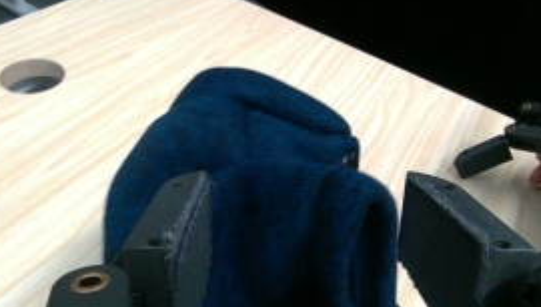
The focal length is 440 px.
- depth to pixel 41,163 (mm): 297
- camera depth of pixel 47,293 (mm): 231
- Euclidean distance pixel 469,275 to pixel 265,27 (mm): 432
- depth order pixel 469,275 vs pixel 299,87 - farther: pixel 299,87
- distance camera to pixel 489,141 (mm): 336
- relative depth pixel 265,27 wrt pixel 421,187 (mm): 381
